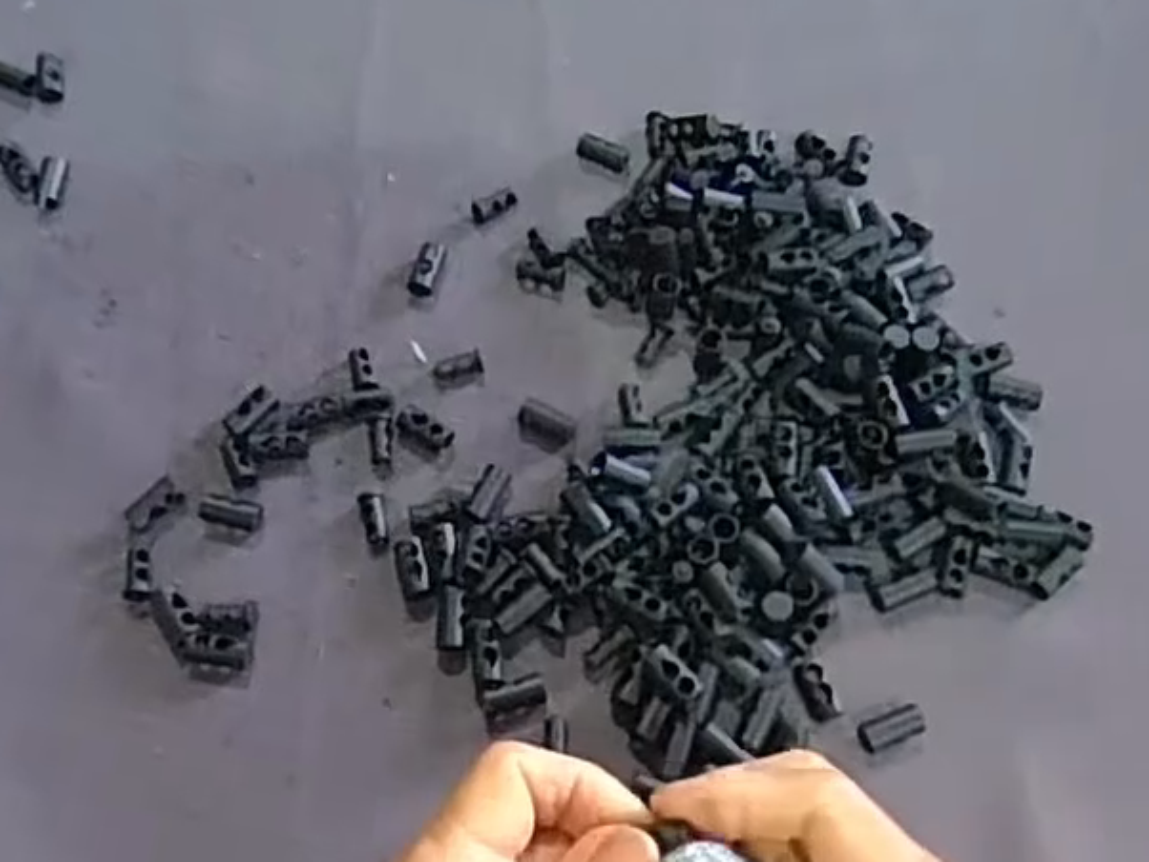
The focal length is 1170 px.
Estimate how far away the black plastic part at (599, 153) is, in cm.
42.2
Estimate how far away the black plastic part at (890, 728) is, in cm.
33.6
